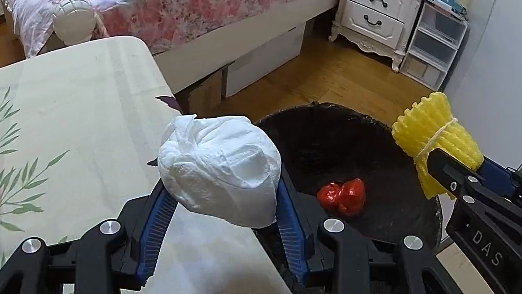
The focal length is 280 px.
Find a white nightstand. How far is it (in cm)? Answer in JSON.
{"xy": [378, 10], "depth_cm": 144.6}
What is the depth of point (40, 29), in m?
0.501
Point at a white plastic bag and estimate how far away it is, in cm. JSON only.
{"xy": [218, 166], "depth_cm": 9.7}
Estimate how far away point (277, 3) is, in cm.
108.7
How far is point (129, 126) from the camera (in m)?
0.232
